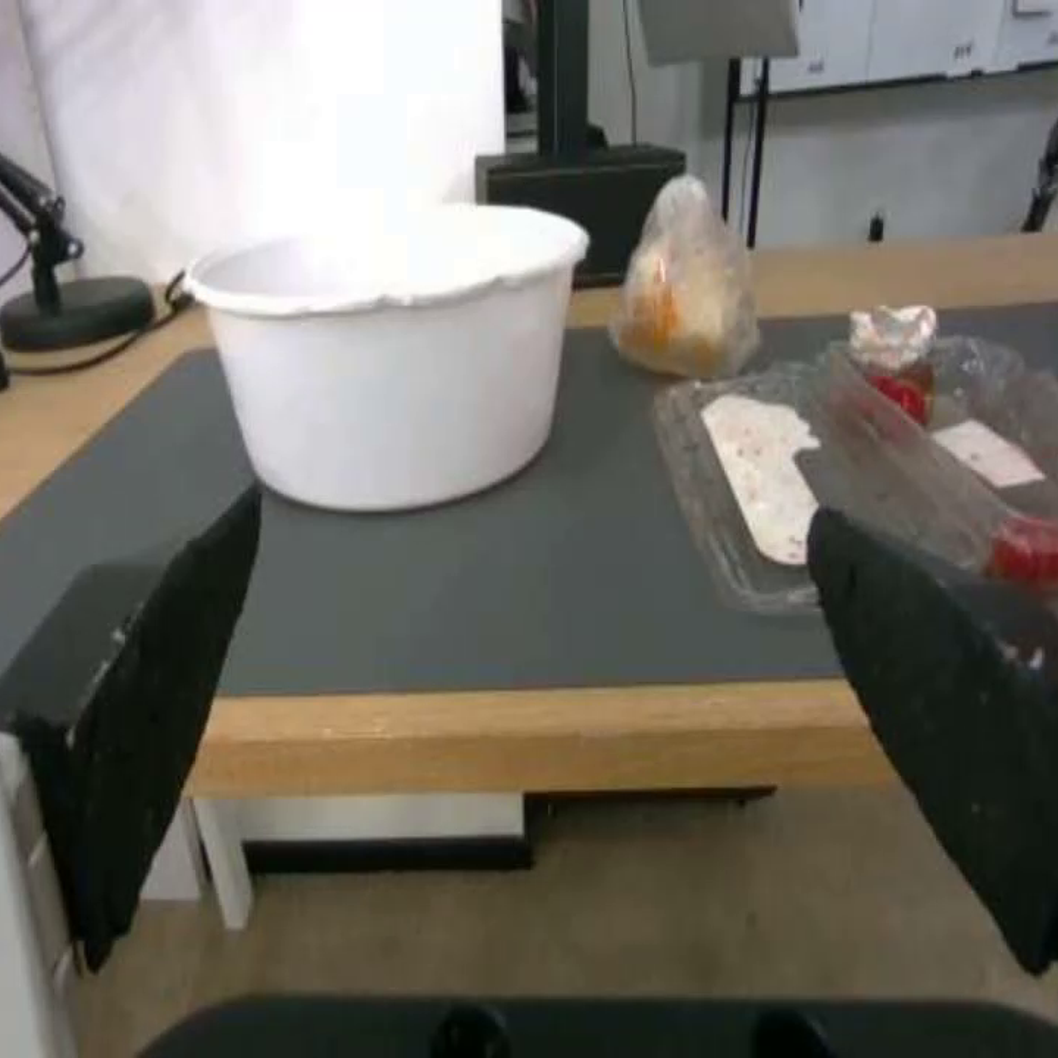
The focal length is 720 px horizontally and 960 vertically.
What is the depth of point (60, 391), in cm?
56.6
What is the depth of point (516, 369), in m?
0.366
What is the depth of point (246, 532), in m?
0.120
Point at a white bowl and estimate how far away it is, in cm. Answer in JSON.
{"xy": [391, 343], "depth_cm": 32.9}
